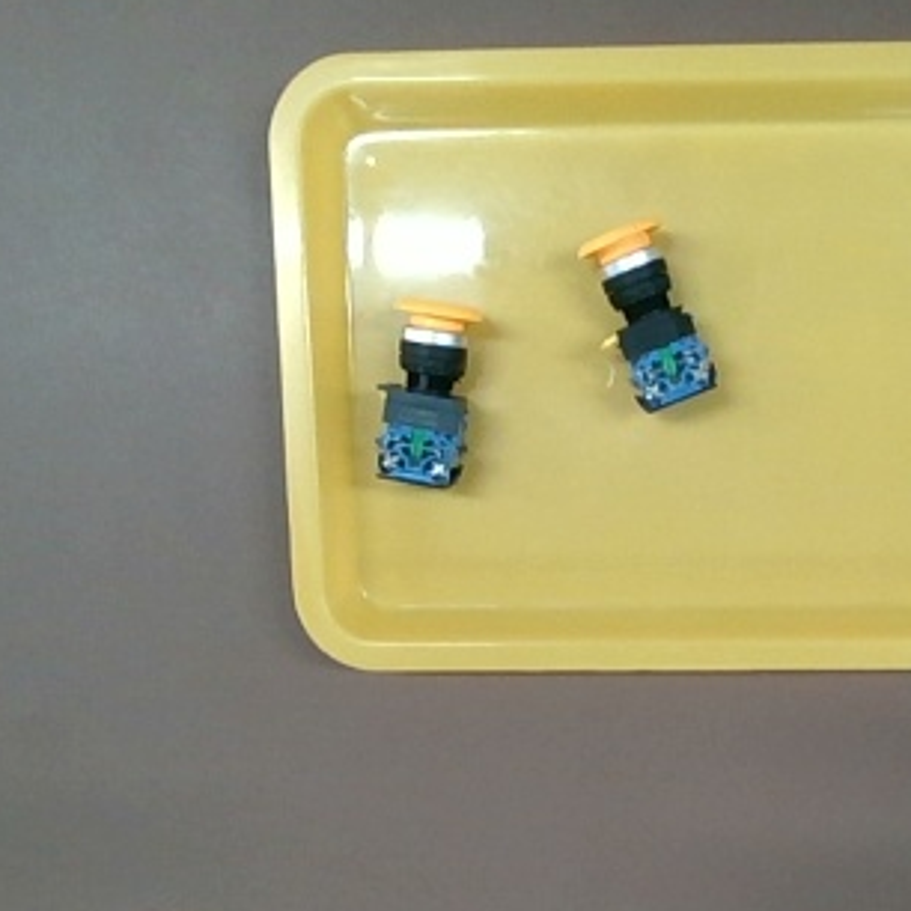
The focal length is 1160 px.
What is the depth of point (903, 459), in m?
0.531
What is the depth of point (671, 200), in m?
0.515
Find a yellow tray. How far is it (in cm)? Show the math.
Position in the image: (832, 510)
Edges: (665, 49), (665, 668)
Apparent span = 668 - 49 = 619 px
True span ≈ 26.7 cm
Depth = focal length · true span / apparent span = 1160 · 26.7 / 619 = 50.0 cm
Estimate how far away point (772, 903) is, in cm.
56.7
